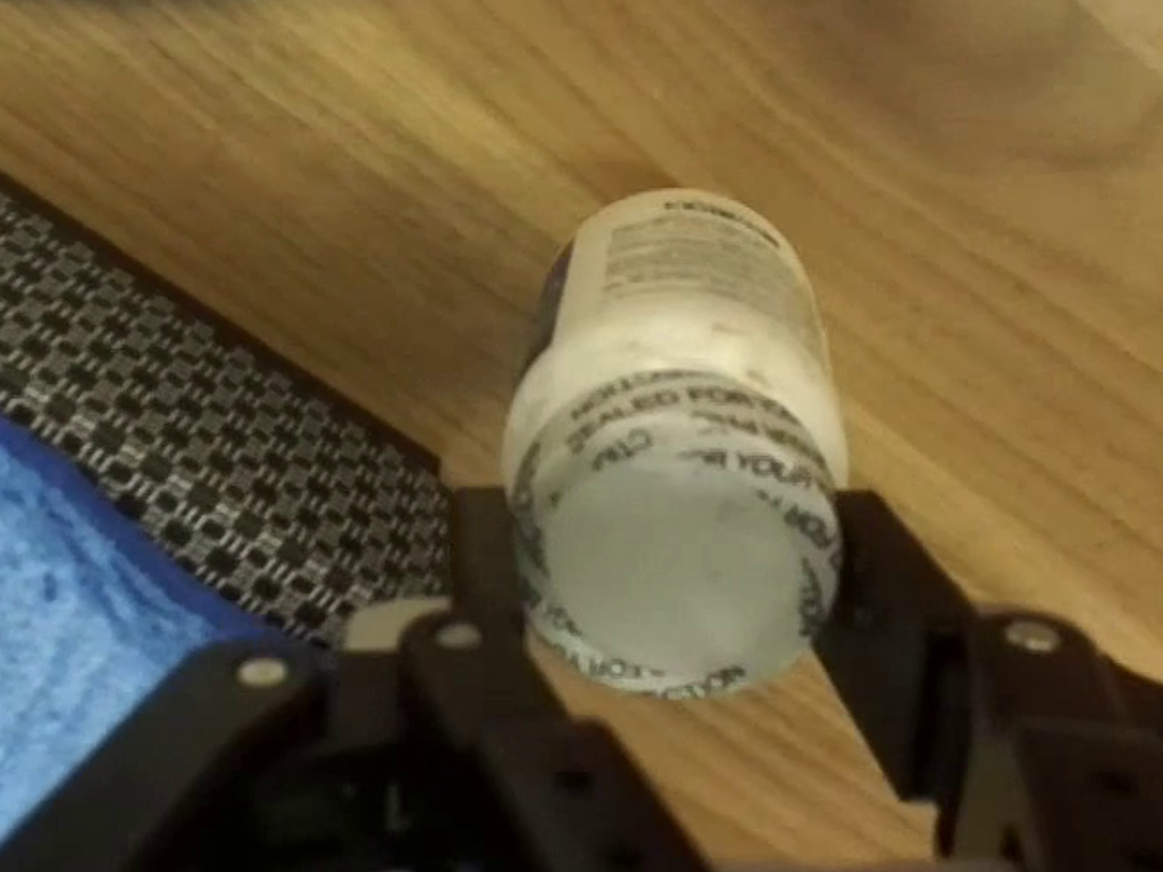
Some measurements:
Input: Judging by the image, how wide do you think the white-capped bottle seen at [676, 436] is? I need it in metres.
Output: ~0.042 meters.
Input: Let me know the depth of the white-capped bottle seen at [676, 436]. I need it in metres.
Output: ~0.151 meters.
